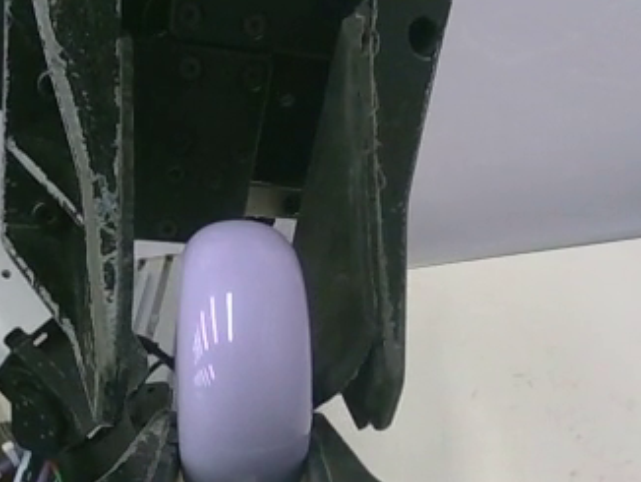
jaw tip to the pale purple round charging case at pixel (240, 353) distance ... 0.043 m
